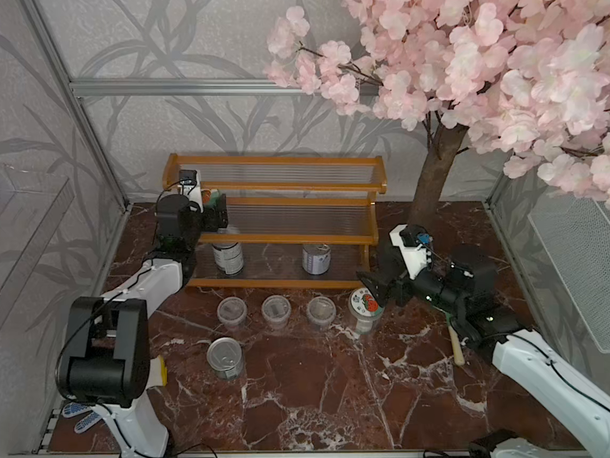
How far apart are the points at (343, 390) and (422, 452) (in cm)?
19.2
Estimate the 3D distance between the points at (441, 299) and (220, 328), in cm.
53.3
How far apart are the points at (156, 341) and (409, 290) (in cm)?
60.8
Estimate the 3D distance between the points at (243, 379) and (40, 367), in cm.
46.3
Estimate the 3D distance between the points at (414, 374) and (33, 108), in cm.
104.1
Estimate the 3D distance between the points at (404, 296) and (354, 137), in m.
0.565
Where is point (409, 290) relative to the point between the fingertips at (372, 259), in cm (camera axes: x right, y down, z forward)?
5.0, 5.2, -7.7
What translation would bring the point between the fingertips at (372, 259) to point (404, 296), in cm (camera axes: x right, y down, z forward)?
4.0, 6.1, -8.0
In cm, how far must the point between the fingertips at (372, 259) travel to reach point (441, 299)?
16.2
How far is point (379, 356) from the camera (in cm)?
91.3
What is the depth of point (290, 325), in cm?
96.4
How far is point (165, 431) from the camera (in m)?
0.664
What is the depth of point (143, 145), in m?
1.112
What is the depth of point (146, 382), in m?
0.527
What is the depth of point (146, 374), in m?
0.529
